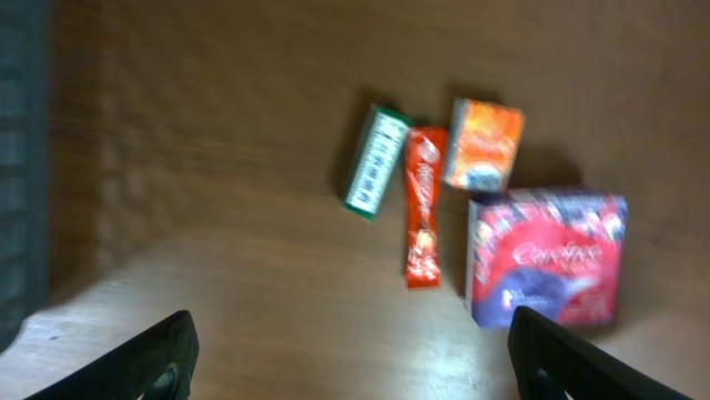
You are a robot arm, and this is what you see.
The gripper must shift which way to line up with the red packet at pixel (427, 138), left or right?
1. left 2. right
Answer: 2
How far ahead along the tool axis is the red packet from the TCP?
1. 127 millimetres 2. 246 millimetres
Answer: 2
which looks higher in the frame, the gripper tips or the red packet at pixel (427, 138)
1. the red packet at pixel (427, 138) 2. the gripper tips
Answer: 1
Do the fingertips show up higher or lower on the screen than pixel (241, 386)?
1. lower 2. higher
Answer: 2
